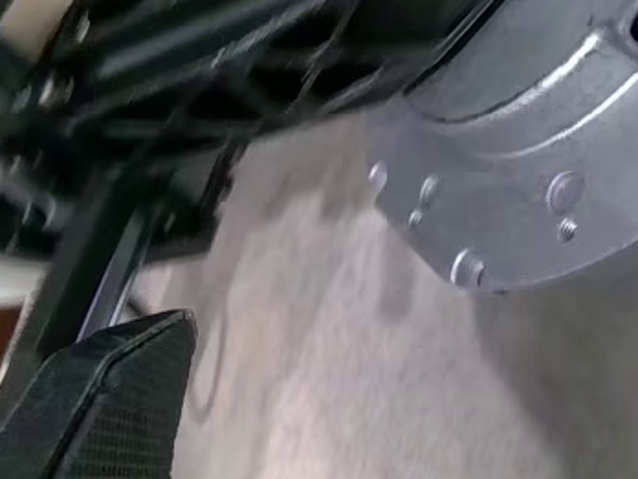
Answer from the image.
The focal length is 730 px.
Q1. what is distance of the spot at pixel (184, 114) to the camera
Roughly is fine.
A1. Roughly 11cm.

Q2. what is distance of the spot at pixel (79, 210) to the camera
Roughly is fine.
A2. Roughly 13cm.

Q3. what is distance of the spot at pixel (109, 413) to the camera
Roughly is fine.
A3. Roughly 7cm.

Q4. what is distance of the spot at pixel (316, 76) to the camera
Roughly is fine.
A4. Roughly 10cm.

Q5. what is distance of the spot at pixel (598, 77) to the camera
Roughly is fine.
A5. Roughly 8cm.

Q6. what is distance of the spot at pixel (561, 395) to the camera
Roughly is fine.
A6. Roughly 13cm.

